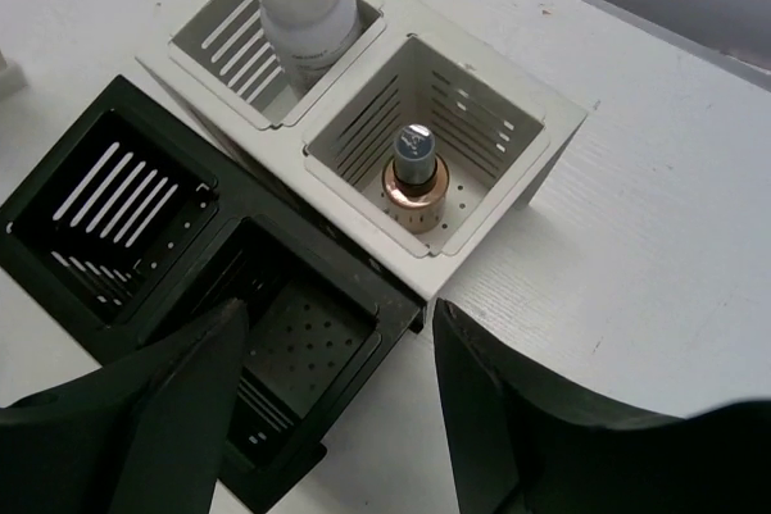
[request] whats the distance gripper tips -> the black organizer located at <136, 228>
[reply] 216 mm.
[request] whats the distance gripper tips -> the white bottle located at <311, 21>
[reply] 130 mm.
